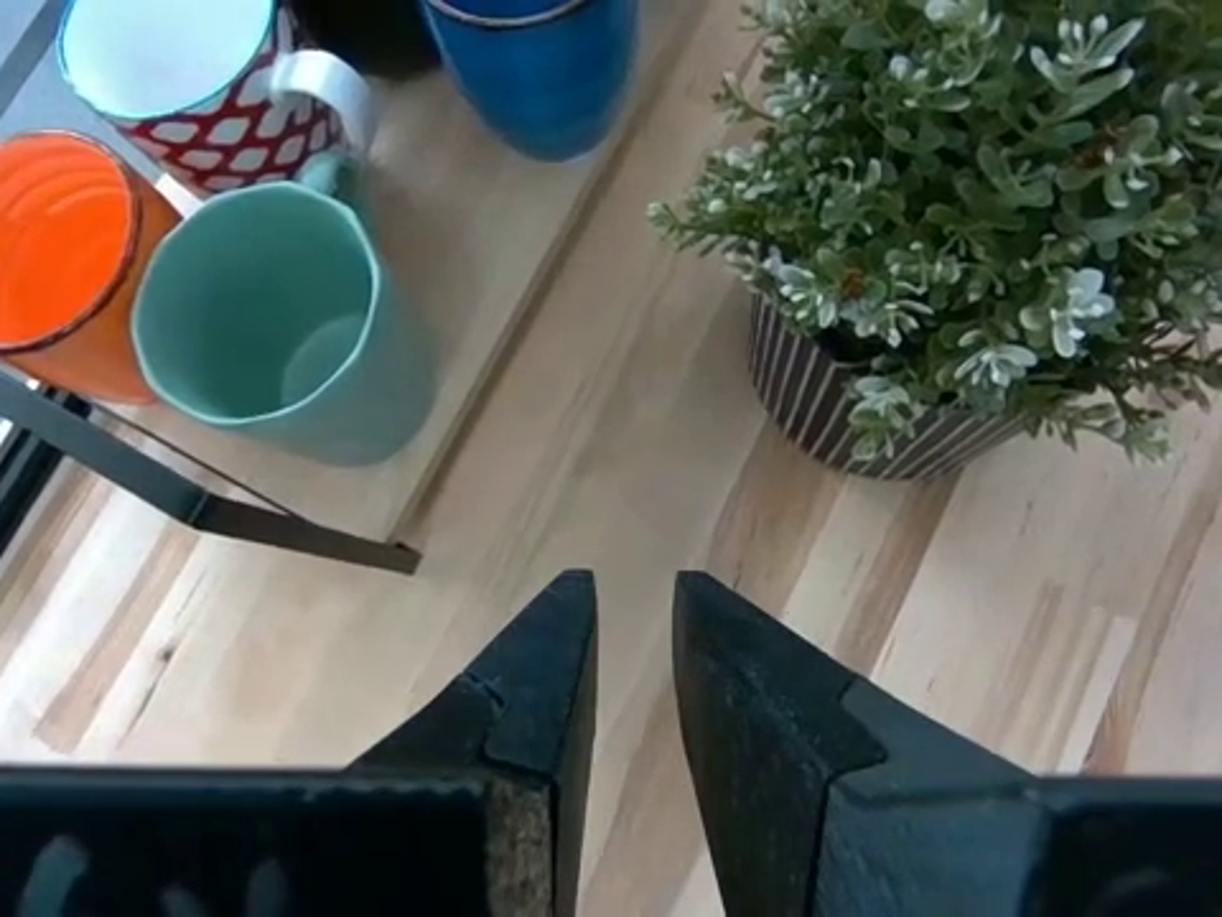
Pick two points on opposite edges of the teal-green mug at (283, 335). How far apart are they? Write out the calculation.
True span ≈ 8.5 cm
Edges: (163, 396), (391, 282)
Span in pixels = √((391 - 163)² + (396 - 282)²) = 255 px
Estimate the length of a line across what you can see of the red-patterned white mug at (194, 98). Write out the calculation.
True span ≈ 10.3 cm
Edges: (82, 98), (372, 98)
Span in pixels = 372 - 82 = 290 px
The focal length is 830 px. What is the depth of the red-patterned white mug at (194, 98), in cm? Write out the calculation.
Depth = focal length · true span / span in pixels = 830 · 10.3 / 290 = 29.5 cm
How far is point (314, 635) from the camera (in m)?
0.392
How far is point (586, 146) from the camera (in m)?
0.379
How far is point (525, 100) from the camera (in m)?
0.335
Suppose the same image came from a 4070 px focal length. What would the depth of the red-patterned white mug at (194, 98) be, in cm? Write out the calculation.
Depth = focal length · true span / span in pixels = 4070 · 10.3 / 290 = 144.6 cm
